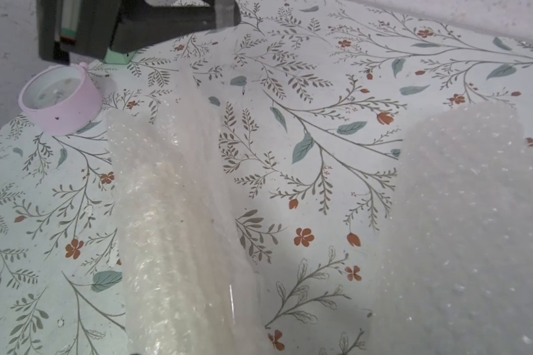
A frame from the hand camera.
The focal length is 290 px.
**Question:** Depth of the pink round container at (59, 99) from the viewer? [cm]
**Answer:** I'd say 35 cm.

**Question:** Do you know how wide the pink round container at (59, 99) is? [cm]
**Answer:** 8 cm

